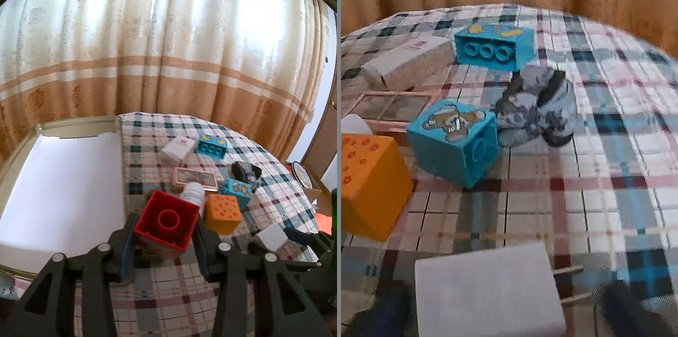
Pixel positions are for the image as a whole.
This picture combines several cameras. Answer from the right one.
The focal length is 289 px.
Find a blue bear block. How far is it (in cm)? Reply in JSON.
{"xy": [452, 145], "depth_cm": 13.4}
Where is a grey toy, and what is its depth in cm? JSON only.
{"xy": [541, 107], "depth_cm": 15.3}
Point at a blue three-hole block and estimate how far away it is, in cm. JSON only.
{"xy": [494, 46], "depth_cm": 22.7}
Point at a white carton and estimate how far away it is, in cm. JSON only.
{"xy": [409, 63], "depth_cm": 21.6}
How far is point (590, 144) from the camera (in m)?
0.173
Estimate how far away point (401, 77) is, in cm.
21.5
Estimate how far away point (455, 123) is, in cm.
14.4
